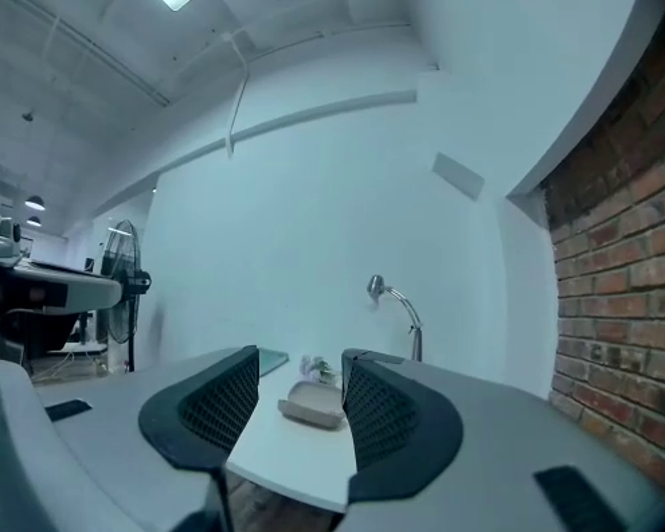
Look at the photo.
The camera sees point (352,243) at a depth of 86.9 cm.
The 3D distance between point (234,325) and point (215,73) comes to 248.4 cm.
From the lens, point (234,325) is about 95.1 cm away.
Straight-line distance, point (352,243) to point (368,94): 84.3 cm.
